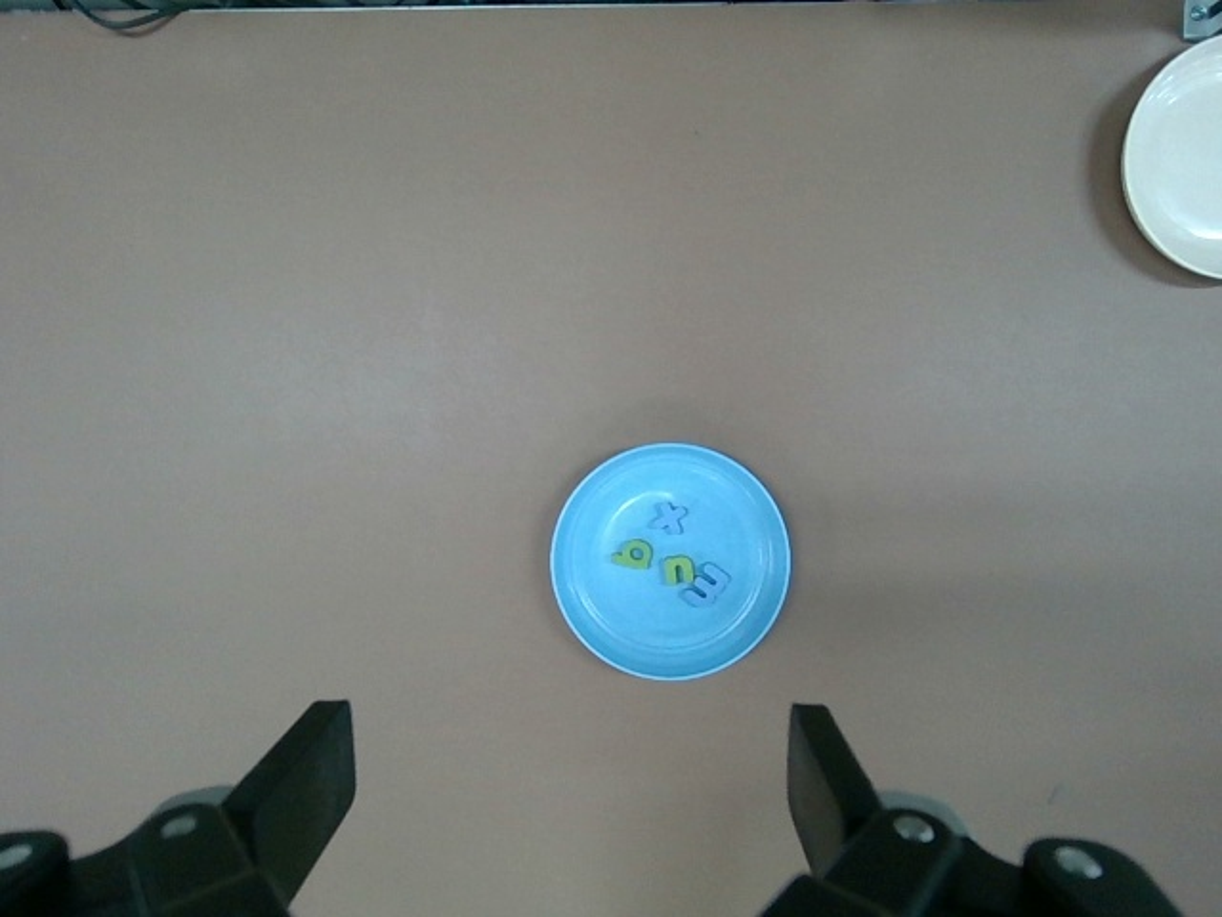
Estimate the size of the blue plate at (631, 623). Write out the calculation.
Actual size ≈ 20.1 cm
Opposite edges: (550, 561), (791, 561)
Size in the image = 791 - 550 = 241 px
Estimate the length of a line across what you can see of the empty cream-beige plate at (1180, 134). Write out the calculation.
Actual size ≈ 15.8 cm
Opposite edges: (1171, 60), (1171, 260)
Size in the image = 260 - 60 = 200 px
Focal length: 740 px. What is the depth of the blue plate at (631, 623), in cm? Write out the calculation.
Depth = focal length × actual size / size in the image = 740 × 20.1 / 241 = 61.7 cm
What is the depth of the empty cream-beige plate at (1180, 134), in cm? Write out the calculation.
Depth = focal length × actual size / size in the image = 740 × 15.8 / 200 = 58.5 cm
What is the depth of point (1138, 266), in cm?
62.9
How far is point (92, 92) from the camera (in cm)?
63.1
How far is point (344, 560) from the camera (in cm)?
64.6
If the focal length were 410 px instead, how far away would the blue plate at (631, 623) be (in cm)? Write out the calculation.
Depth = focal length × actual size / size in the image = 410 × 20.1 / 241 = 34.2 cm
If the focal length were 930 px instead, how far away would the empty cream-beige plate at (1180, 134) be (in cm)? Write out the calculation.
Depth = focal length × actual size / size in the image = 930 × 15.8 / 200 = 73.5 cm
